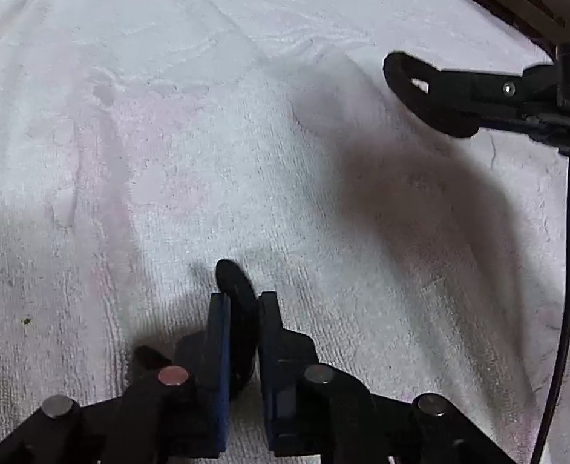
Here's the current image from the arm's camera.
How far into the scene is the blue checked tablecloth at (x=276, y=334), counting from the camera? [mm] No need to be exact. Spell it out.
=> no blue checked tablecloth in this image
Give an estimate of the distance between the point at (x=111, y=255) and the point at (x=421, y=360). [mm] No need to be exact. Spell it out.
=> one hundred twenty-five millimetres
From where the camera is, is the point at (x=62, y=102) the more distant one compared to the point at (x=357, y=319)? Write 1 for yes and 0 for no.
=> 1
